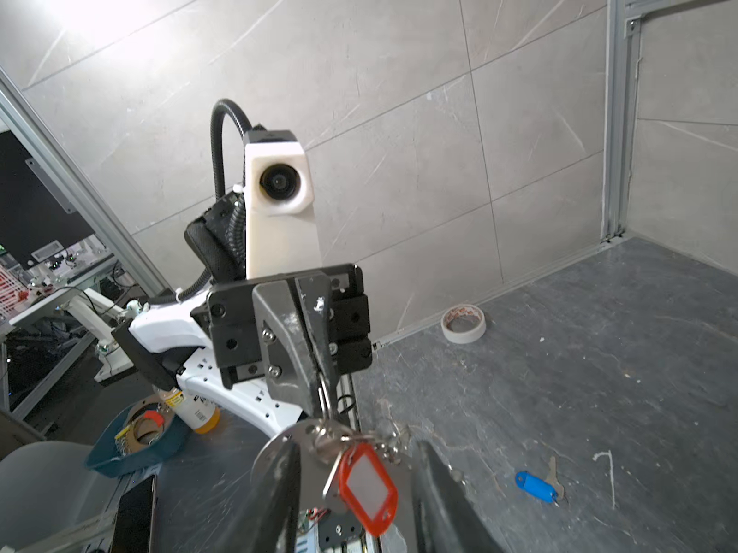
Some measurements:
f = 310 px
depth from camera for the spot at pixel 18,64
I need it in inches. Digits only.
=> 18.4
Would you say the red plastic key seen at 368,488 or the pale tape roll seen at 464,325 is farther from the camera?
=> pale tape roll
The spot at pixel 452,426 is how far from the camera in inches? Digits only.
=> 20.8
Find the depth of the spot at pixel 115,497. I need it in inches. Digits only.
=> 25.8
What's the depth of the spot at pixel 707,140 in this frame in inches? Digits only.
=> 22.2
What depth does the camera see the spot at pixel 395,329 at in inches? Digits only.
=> 32.7
